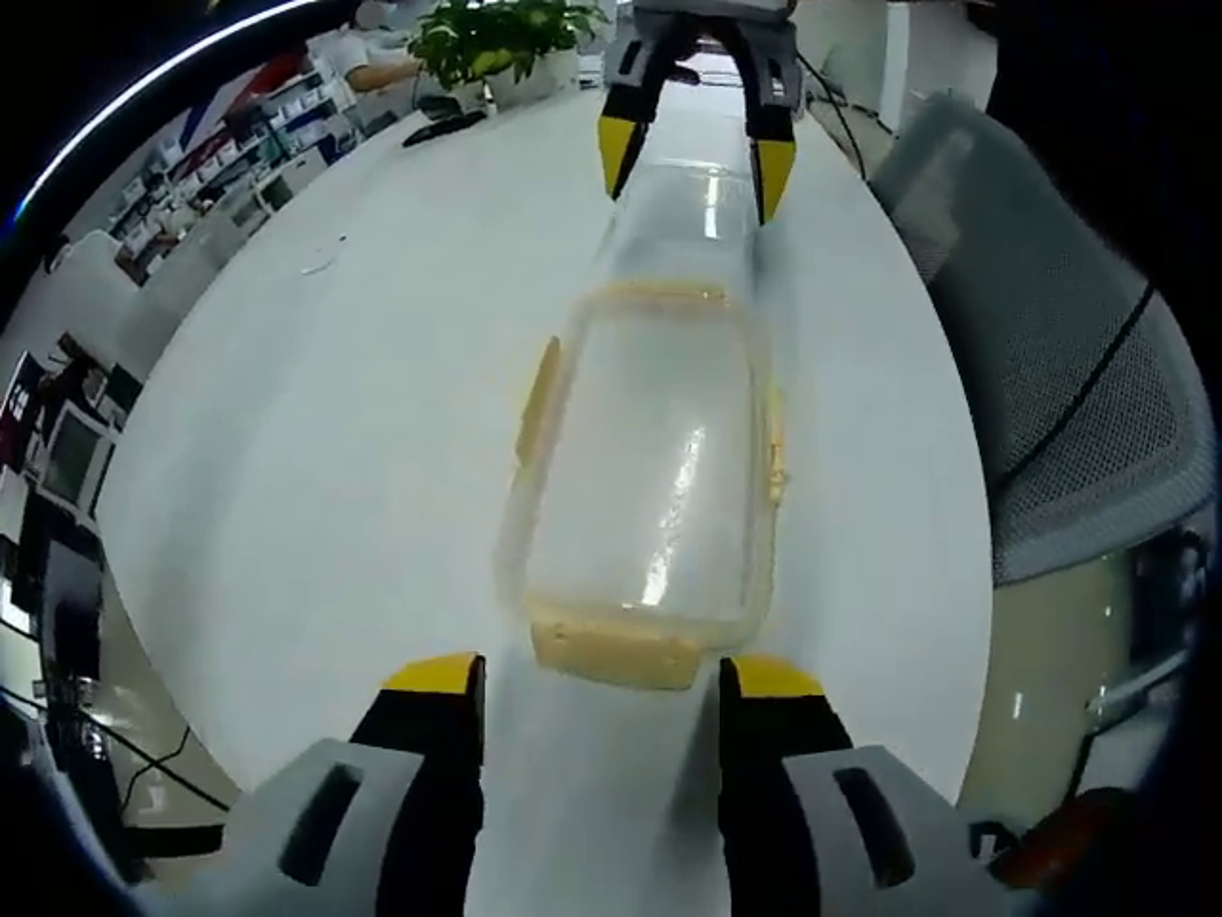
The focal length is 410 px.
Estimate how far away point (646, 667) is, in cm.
13.5
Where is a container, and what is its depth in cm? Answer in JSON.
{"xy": [634, 562], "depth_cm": 15.7}
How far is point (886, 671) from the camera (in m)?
0.122
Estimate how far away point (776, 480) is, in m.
0.163
